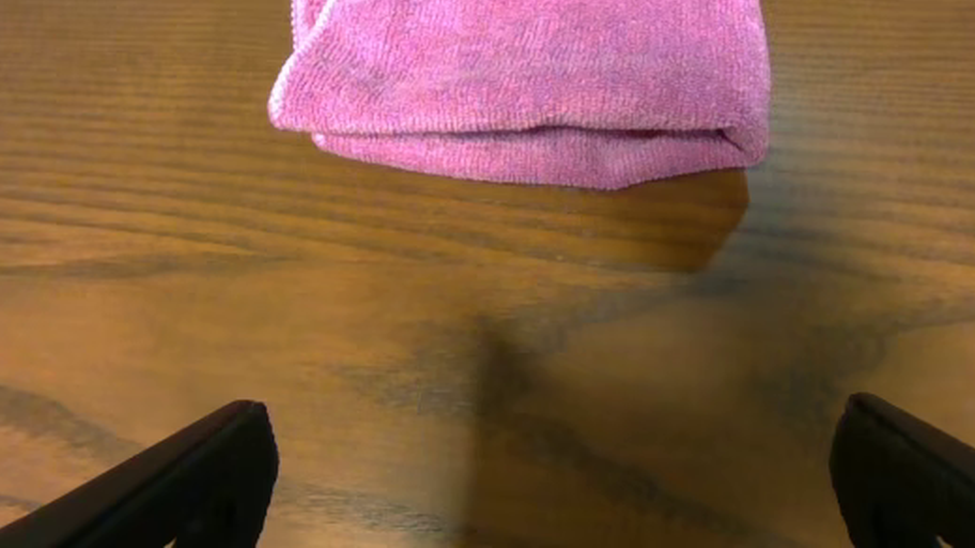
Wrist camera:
Input: What's the approach distance from the fingertips to the cloth @ (526, 19) in meters? A rough figure will do.
Output: That'd be 0.13 m.
Input: Using the camera on the wrist, should the hand be nudged up or down to point right at the cloth @ (526, 19)?
Output: That's a move up.
